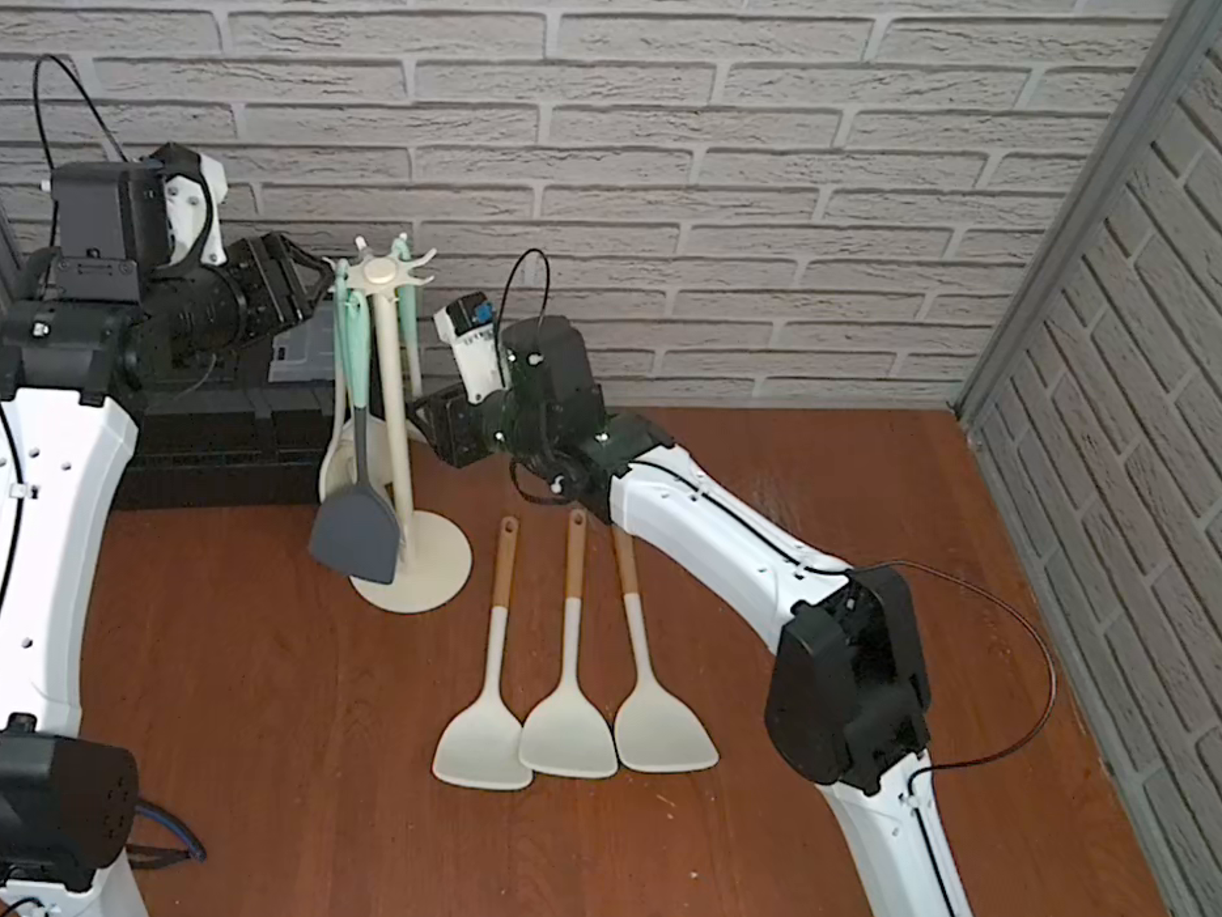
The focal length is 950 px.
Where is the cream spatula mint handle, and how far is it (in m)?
(407, 300), 0.830 m
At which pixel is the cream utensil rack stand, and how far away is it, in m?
(435, 565), 1.066 m
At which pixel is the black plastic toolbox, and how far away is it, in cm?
(220, 446), 102.6 cm
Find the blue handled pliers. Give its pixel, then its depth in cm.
(141, 856), 86.8 cm
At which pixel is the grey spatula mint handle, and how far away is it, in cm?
(356, 531), 91.6 cm
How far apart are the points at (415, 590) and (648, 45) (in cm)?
60.2
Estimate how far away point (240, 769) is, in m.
0.924
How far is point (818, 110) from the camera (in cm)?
96.2
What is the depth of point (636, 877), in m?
0.861
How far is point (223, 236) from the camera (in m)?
0.661
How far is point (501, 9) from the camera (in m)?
0.882
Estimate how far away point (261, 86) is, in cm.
93.7
